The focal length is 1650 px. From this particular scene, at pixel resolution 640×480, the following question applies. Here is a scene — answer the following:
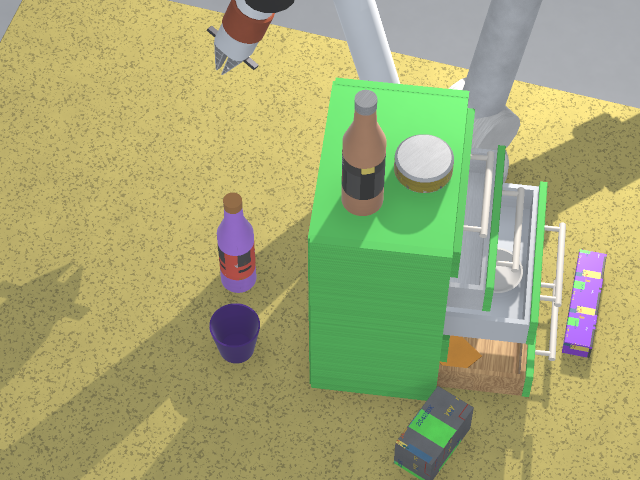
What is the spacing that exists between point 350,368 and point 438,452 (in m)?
0.197

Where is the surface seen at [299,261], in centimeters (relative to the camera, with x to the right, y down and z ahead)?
(-3.5, 3.7, 281.5)

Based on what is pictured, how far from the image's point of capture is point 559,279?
253.6 cm

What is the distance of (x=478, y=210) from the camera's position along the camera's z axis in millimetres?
2550

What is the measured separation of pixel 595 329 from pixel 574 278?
94 mm

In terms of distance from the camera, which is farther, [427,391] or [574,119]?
[574,119]

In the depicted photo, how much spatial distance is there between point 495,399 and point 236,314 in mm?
442

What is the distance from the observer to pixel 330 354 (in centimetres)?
258.2

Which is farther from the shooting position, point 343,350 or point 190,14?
point 190,14

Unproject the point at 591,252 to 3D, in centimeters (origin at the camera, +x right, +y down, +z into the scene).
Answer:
(45.7, 2.1, 278.2)

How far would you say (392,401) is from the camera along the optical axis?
2.669 meters

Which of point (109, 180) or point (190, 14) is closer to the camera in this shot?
point (109, 180)

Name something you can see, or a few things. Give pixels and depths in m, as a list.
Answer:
- bottle (363, 158): 2.231 m
- box (584, 303): 2.728 m

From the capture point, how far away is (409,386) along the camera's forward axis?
2.636 metres

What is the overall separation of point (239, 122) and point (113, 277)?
38.7 centimetres

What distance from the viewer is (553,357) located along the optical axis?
2.652 metres

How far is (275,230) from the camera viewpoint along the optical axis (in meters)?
2.850

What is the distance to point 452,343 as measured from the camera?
8.879 feet
